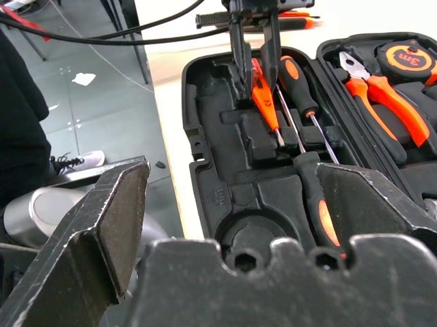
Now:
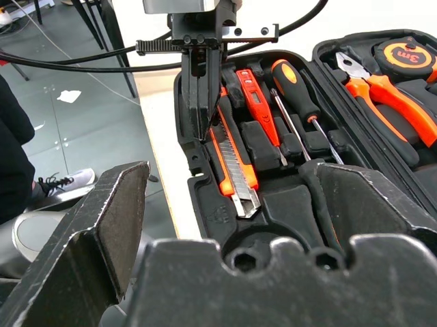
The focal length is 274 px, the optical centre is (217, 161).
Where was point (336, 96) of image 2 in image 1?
[335, 94]
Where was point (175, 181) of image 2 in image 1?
[179, 165]
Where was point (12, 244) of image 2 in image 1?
[29, 216]
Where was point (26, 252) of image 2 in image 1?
[41, 225]
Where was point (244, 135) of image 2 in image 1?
[244, 126]
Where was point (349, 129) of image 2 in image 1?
[344, 125]
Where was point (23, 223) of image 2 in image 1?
[39, 197]
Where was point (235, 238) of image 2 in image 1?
[230, 220]
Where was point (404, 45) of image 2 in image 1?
[406, 48]
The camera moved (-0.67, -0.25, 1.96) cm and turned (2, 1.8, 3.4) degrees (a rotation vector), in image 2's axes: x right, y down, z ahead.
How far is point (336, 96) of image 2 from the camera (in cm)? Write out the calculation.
Match in image 1: (335, 94)
Lens distortion: small
Without the rotation = (335, 94) rotated by (-2, -1.8, -3.4) degrees = (320, 98)
Parallax in x = 320 - 336 = -16 px
Pixels from centre = 320 - 217 = 103 px
Depth = (focal length * move right - pixels from centre * move ahead) / parallax = (274 * (-0.67) - 103 * 1.96) / (-16) = (-183.58 - 201.88) / (-16) = -385.46 / (-16) = 24.1 cm
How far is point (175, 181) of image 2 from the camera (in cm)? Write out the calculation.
Match in image 1: (179, 165)
Lens distortion: small
Without the rotation = (179, 165) rotated by (-2, -1.8, -3.4) degrees = (171, 177)
Parallax in x = 171 - 175 = -4 px, too small to triangulate
Depth: about 23.1 cm
